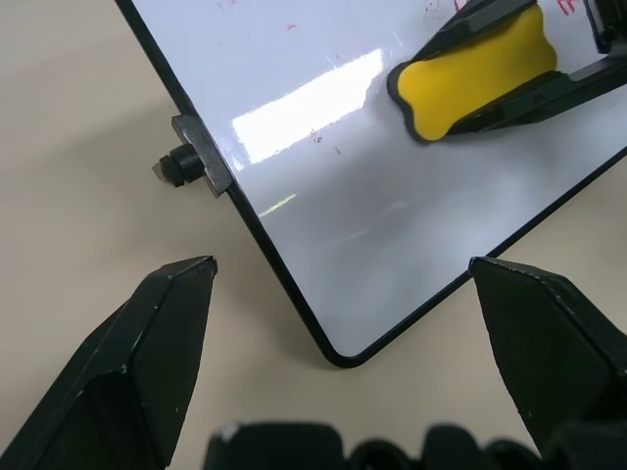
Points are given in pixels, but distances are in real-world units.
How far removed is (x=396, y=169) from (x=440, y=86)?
3.8 centimetres

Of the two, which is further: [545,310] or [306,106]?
[306,106]

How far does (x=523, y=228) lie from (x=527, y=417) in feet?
0.411

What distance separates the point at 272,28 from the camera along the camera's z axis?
14.7 cm

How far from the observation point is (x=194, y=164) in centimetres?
13.2

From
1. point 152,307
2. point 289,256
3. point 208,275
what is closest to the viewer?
point 152,307

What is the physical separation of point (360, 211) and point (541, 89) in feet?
0.271

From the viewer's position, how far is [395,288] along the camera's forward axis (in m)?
0.159

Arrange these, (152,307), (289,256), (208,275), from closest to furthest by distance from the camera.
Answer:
(152,307) → (208,275) → (289,256)

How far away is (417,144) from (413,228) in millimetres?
37

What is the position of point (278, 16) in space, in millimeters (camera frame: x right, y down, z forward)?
(-13, -85, 148)

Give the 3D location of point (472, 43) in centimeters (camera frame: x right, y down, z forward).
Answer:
(6.4, -7.8, 15.4)

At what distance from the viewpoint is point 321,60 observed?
0.153 metres

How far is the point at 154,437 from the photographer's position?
0.065 m

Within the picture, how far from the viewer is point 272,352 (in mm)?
160

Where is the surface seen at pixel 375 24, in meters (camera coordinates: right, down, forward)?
(0.026, -0.089, 0.162)

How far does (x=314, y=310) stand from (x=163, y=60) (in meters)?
0.105

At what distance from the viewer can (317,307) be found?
0.147 metres

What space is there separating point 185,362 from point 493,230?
14.9cm

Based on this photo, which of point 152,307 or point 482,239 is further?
point 482,239

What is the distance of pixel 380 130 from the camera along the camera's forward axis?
16.1 centimetres

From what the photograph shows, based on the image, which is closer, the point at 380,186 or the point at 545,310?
the point at 545,310

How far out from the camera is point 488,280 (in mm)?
97
